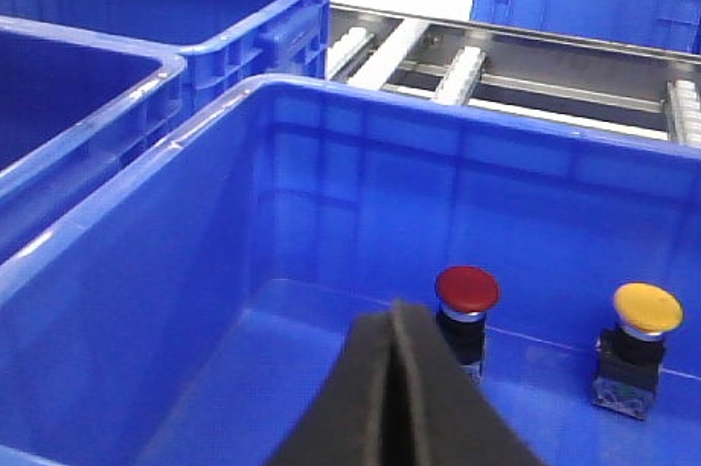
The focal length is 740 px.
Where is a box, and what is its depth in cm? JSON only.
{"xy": [99, 395], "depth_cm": 34.6}
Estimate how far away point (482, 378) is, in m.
0.468
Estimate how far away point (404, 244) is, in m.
0.497
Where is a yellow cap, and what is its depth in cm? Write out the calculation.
Position in the image: (645, 306)
Opposite edges: (616, 308), (681, 308)
Apparent size = 681 - 616 = 65 px
Physical size: about 3.7 cm
Distance = focal length * physical size / apparent size = 740 * 3.7 / 65 = 42.1 cm
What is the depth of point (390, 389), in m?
0.092
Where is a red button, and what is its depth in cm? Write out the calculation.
Position in the image: (468, 288)
Opposite edges: (436, 288), (499, 288)
Apparent size = 499 - 436 = 63 px
Physical size: about 3.6 cm
Distance = focal length * physical size / apparent size = 740 * 3.6 / 63 = 42.3 cm
